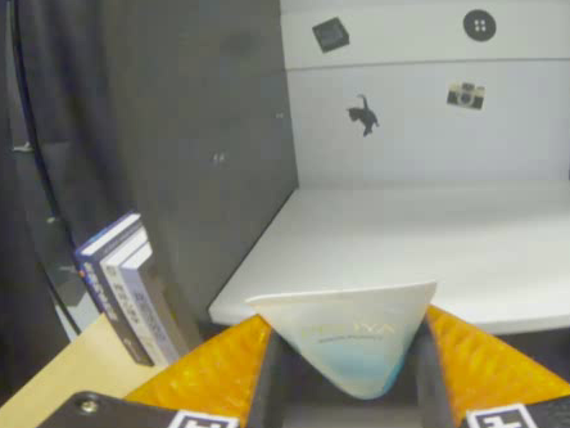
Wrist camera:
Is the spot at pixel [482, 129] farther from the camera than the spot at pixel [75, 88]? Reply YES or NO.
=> NO
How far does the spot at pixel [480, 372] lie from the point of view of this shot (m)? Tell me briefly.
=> From the viewpoint of this photo, the spot at pixel [480, 372] is 0.100 m away.
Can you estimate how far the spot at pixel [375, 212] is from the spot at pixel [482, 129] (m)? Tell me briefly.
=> Straight-line distance, the spot at pixel [482, 129] to the spot at pixel [375, 212]: 0.170 m.
